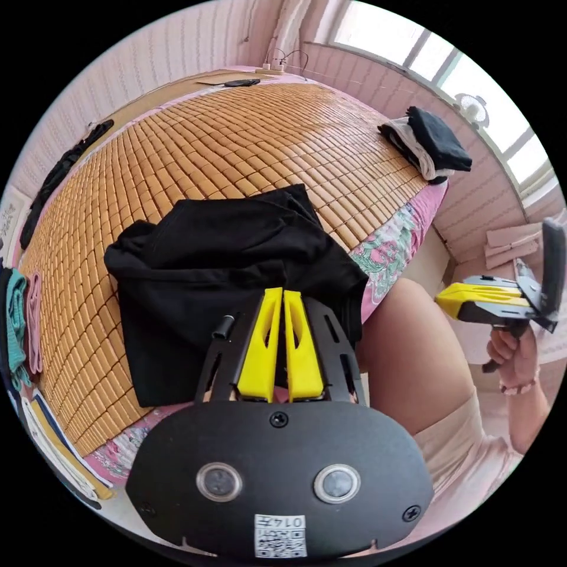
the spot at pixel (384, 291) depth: 0.274 metres
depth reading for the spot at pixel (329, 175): 0.274 metres
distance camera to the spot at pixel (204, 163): 0.243 metres
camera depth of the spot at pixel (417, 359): 0.195 metres
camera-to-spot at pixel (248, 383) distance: 0.062 metres
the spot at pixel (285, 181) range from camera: 0.252 metres
